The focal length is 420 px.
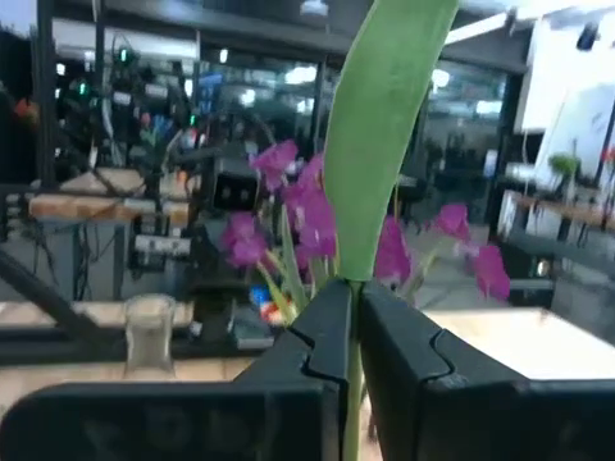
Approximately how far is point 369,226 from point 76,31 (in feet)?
12.882

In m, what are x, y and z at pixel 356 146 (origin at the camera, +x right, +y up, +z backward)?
(0.012, 0.020, -0.098)

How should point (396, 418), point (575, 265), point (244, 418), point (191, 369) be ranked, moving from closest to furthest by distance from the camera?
1. point (244, 418)
2. point (396, 418)
3. point (191, 369)
4. point (575, 265)

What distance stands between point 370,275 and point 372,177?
2.4cm

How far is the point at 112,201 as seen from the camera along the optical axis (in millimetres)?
1502

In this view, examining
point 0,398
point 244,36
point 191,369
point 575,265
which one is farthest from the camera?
point 244,36

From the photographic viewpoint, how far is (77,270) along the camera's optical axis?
1533 mm

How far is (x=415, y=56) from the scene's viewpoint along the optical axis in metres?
0.092

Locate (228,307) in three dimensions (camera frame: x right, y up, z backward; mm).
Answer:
(-109, -107, -585)

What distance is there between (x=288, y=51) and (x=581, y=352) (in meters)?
3.782

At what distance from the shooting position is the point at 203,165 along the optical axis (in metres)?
0.465

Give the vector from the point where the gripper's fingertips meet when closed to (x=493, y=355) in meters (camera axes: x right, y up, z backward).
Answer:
(0.146, -0.091, -0.245)

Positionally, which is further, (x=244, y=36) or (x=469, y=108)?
(x=469, y=108)

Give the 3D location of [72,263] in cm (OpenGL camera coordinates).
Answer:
(-83.8, -11.7, -151.6)

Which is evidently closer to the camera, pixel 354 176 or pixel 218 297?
pixel 354 176

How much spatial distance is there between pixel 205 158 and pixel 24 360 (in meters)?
0.330

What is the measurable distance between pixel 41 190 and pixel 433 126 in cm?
390.2

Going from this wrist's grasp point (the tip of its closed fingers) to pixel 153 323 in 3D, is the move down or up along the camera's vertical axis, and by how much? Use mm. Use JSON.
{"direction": "down", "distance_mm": 65}

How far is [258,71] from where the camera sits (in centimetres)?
369.6

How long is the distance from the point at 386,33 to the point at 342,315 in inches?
2.49

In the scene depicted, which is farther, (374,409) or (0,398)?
(0,398)

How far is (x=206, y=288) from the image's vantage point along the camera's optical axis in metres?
0.570

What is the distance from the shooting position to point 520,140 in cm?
357.4

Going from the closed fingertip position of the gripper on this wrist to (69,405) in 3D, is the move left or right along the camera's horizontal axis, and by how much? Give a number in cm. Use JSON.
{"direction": "left", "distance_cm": 3.5}

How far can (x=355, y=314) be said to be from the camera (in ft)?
0.307

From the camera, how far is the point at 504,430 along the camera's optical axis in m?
0.036

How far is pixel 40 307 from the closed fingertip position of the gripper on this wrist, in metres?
0.520
